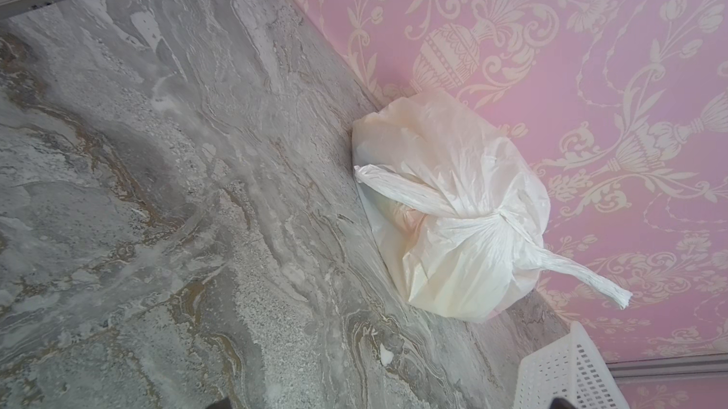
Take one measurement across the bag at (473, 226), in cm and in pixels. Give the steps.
Actual span ≈ 18.6 cm
Endpoints: (396, 287), (537, 177)
Span in the image = sqrt((537 - 396)^2 + (287 - 177)^2) = 179 px
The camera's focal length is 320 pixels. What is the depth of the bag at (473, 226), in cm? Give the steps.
Distance = focal length * actual span / span in the image = 320 * 18.6 / 179 = 33.3 cm
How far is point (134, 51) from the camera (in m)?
0.262
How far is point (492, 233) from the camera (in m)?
0.323
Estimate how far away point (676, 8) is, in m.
0.370
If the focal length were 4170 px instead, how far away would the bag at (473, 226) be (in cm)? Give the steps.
Distance = focal length * actual span / span in the image = 4170 * 18.6 / 179 = 433.3 cm
